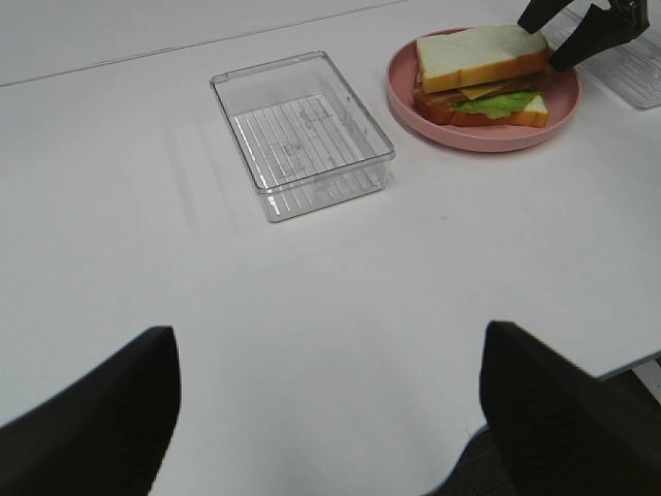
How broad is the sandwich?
The estimated width of the sandwich is 0.145 m.
